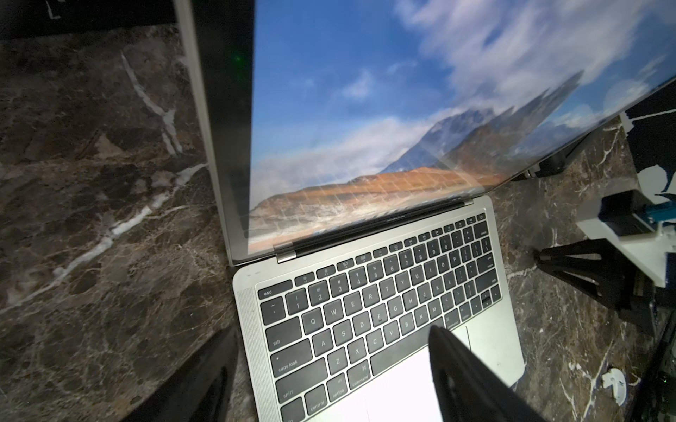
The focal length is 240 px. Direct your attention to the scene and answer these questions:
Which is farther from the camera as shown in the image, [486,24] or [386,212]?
[386,212]

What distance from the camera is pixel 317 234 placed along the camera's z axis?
18.2cm

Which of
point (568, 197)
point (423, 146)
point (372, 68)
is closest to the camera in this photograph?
point (372, 68)

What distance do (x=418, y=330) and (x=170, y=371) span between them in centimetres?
20.7

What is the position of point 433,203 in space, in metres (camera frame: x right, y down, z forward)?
(0.100, -0.001, 0.234)

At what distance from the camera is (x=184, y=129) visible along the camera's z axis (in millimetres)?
171

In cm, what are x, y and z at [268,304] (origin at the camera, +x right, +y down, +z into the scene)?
(-4.8, 7.0, 17.8)

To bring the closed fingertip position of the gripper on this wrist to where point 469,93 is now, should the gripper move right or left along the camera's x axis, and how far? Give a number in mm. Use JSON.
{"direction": "right", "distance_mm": 51}

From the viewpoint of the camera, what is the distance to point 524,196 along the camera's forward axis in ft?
1.122

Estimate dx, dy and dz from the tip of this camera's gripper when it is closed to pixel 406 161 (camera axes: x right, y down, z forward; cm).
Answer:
(3.8, -7.1, 2.5)

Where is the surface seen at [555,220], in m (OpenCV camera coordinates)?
(0.352, 0.023, 0.372)

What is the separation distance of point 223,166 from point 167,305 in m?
0.137

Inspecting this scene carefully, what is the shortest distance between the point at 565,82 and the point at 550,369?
0.402m

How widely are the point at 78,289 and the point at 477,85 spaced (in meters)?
0.228

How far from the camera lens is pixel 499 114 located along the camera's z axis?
0.373 ft

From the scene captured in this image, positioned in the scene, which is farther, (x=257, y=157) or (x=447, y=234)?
(x=447, y=234)

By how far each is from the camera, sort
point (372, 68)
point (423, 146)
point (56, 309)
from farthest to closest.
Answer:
point (56, 309) > point (423, 146) > point (372, 68)

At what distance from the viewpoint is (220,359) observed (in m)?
0.080

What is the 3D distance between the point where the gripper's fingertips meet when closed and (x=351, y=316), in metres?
0.118

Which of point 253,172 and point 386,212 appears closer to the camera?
point 253,172

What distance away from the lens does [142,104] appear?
162 millimetres

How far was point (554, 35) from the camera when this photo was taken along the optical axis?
0.077 meters

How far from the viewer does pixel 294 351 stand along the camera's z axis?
0.601 ft

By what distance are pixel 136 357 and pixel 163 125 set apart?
143mm

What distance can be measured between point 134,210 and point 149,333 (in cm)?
7.5

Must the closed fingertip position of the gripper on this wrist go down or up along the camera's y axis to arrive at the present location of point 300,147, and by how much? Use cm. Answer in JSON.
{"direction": "up", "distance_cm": 6.8}

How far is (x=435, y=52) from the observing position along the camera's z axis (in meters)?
0.065
